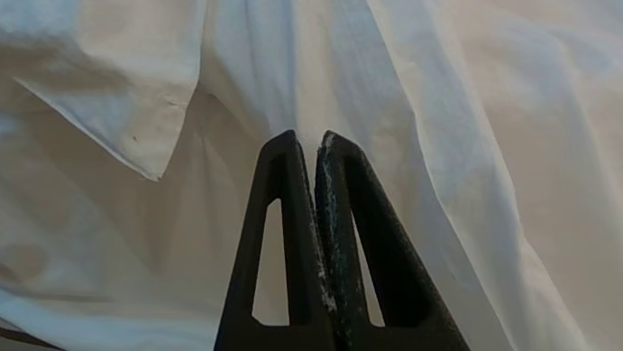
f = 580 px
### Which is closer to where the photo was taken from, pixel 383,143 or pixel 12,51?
pixel 383,143

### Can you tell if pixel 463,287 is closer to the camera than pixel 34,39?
yes

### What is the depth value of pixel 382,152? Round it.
0.29 metres

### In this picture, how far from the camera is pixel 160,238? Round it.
0.47 metres

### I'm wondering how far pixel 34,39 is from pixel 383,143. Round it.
0.21 metres

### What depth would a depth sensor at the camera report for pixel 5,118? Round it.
0.44 metres

